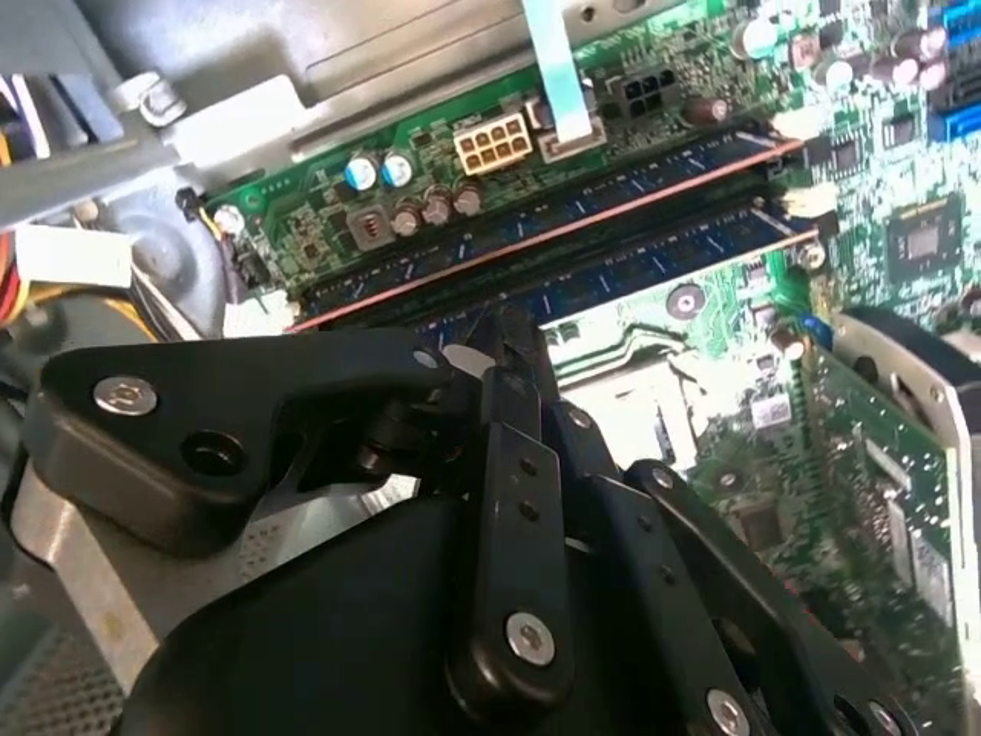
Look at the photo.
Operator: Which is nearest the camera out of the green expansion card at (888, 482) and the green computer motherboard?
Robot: the green expansion card
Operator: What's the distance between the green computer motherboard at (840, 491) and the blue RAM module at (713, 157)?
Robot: ~126mm
